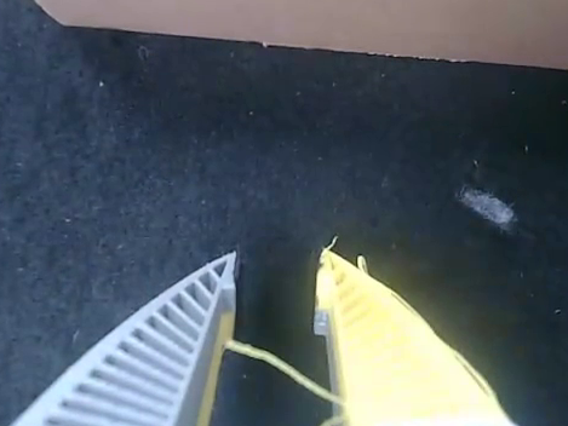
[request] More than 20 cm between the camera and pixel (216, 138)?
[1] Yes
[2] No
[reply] [2]
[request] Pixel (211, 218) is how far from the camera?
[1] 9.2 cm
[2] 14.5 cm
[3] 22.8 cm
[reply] [2]
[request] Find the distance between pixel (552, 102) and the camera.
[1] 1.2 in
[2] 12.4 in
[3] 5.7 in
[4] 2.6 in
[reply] [3]
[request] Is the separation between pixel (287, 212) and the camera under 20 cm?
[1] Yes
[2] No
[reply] [1]
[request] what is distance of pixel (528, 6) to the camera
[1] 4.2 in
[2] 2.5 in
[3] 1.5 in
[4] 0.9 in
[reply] [1]
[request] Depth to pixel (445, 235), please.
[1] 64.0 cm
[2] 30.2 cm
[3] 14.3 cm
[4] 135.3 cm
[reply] [3]
